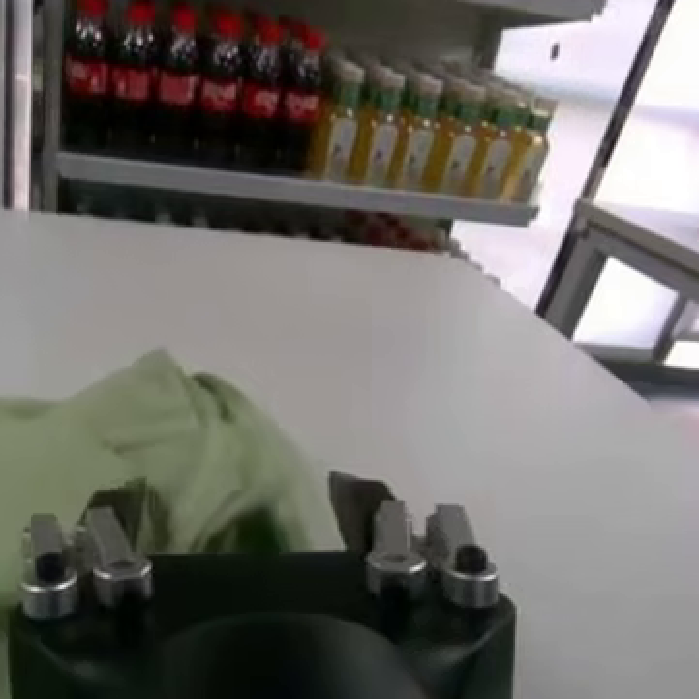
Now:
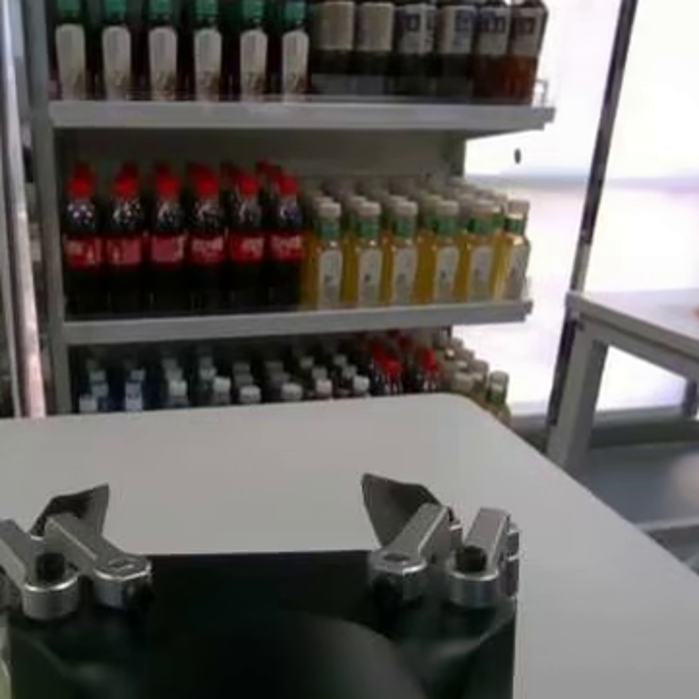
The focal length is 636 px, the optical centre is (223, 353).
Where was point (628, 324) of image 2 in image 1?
[634, 234]
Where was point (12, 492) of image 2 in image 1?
out of view
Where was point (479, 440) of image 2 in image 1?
[475, 295]
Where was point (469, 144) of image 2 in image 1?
[506, 34]
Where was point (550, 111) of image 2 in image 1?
[601, 2]
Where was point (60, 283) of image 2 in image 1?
[59, 110]
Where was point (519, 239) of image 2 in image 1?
[539, 139]
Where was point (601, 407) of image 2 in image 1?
[577, 336]
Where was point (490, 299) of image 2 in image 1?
[498, 198]
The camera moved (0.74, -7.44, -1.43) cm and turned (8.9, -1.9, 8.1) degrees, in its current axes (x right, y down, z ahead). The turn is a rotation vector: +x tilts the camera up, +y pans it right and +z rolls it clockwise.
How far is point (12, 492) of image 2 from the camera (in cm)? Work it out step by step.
Same point in image 1: out of view, so can't triangulate
Depth ≈ 46.9 cm
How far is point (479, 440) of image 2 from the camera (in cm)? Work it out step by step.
Same point in image 1: (475, 295)
Lens distortion: small
With the camera's turn undone = (475, 295) rotated by (-8.9, 1.9, -8.1) degrees = (494, 357)
Shift in y = 357 - 440 = -83 px
Pixels from centre = 357 - 353 = 4 px
Depth = (focal length * move down - pixels from centre * move ahead) / shift = (636 * (-7.44) - 4 * (-1.43)) / (-83) = (-4731.84 - (-5.72)) / (-83) = -4726.12 / (-83) = 56.9 cm
